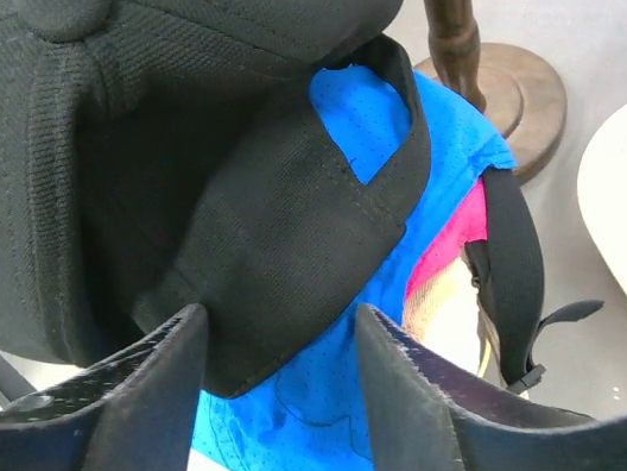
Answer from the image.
Looking at this photo, what's the depth of point (270, 219)?
Around 13.6 cm.
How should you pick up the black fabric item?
Pinch a fold of its fabric gently.
Find the depth of point (350, 432).
Roughly 15.1 cm.
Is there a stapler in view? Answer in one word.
No
What's the depth of the magenta cap at pixel (453, 240) in this frame?
The camera is 16.1 cm from the magenta cap at pixel (453, 240).
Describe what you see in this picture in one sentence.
Your two dark gripper fingers are over a pile of black, bright blue and pink fabric items, with a brown stand with a round base behind them on a pale surface.
